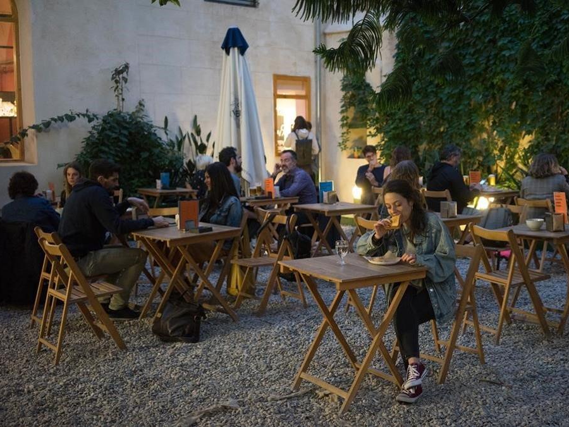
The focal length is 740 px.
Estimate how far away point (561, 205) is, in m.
5.738
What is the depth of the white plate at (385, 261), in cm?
416.4
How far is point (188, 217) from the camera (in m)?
5.852
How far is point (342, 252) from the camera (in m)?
4.266
